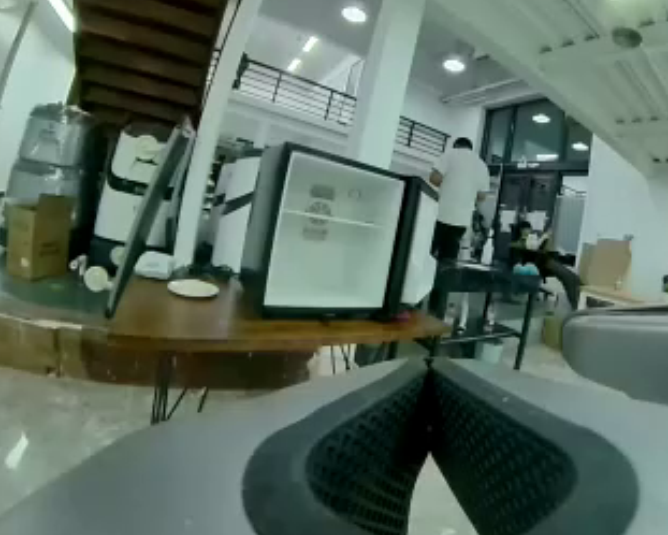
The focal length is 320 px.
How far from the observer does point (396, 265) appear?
165.0 centimetres

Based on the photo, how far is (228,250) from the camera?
333.5 cm

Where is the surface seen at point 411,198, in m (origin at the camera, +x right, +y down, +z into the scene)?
(0.382, -0.344, 1.575)

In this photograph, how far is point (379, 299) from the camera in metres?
1.70

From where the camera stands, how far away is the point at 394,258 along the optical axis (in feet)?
5.46

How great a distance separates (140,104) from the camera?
4.61m

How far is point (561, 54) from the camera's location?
10.144ft

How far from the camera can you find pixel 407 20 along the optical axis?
263.2 centimetres

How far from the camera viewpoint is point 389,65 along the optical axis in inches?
106.06

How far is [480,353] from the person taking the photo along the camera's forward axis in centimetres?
384.6

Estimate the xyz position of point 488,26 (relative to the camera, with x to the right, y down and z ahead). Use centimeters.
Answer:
(176.9, -297.3, 297.2)

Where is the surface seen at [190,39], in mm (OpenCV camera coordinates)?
(-2179, -2977, 3852)
